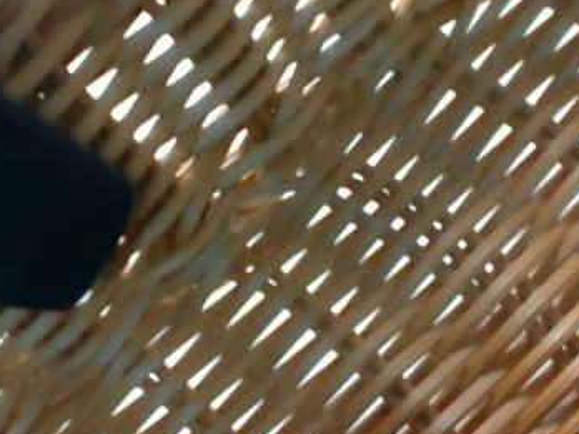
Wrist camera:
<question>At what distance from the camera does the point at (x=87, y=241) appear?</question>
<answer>About 5.9 inches from the camera.</answer>
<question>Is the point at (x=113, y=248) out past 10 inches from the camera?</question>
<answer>no</answer>
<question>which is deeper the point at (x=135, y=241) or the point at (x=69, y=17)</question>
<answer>That would be the point at (x=135, y=241).</answer>
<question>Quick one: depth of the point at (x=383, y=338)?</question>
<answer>Roughly 6.8 inches.</answer>
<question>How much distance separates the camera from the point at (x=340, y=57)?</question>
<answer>It's roughly 7.0 inches from the lens.</answer>
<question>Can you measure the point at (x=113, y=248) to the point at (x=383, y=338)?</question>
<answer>The distance is about 1.9 inches.</answer>
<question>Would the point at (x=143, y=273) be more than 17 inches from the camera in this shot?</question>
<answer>no</answer>
